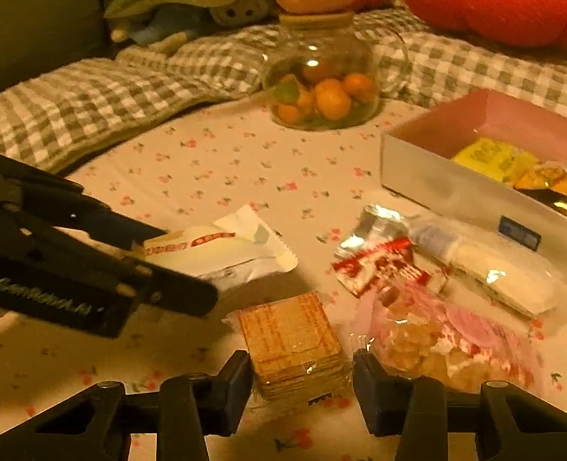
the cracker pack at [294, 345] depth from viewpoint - 13.5 cm
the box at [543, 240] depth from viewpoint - 22.0 cm
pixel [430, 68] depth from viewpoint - 44.1 cm
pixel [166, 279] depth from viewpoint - 16.4 cm
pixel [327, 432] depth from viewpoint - 16.8 cm
